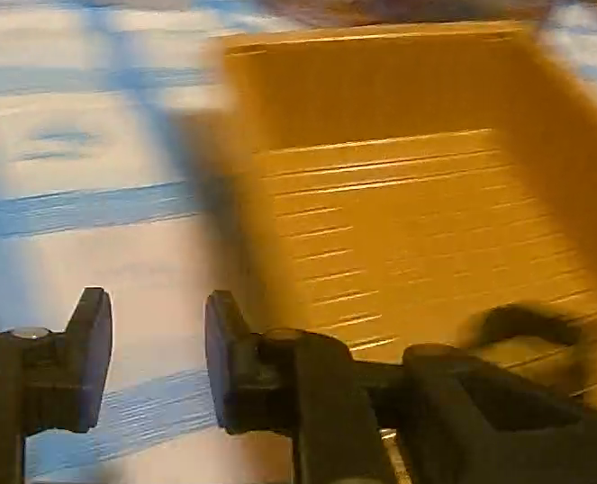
Give the pixel coordinates of a yellow ribbed plastic tray. Answer in JSON.
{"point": [442, 201]}
How far into the scene is the spot at (349, 270), counting from the camera (metres)? Answer in JSON.
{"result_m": 0.331}
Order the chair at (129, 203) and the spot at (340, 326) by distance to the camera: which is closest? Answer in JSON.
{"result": null}
